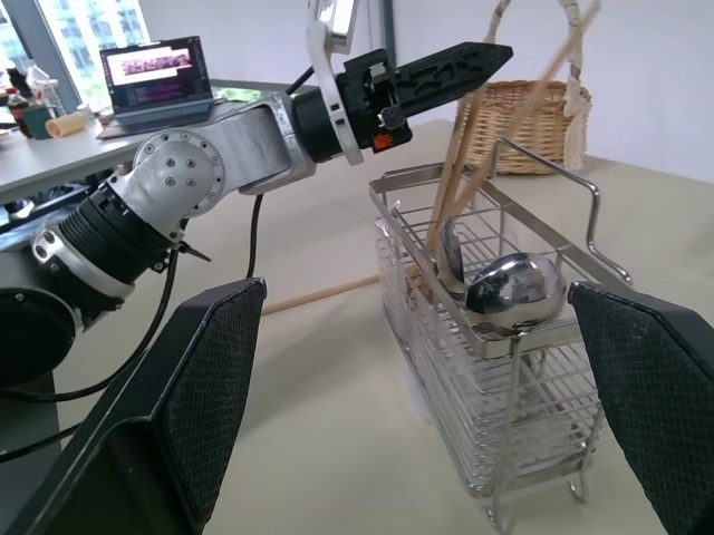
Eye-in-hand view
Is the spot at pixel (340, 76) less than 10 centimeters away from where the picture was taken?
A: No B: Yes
A
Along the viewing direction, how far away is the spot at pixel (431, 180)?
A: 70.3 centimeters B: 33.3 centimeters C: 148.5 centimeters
B
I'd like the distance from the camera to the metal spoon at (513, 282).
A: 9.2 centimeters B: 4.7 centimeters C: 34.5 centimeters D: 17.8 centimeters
D
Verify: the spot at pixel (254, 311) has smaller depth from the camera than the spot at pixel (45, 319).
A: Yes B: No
A
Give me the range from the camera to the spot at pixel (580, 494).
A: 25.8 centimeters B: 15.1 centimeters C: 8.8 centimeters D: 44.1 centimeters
A
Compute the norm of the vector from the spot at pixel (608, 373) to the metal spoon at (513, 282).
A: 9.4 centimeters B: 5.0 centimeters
A
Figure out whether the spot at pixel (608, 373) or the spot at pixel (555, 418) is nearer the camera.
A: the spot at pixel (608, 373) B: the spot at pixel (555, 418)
A
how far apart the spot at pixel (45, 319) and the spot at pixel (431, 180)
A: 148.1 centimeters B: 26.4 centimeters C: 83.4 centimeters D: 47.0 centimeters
B
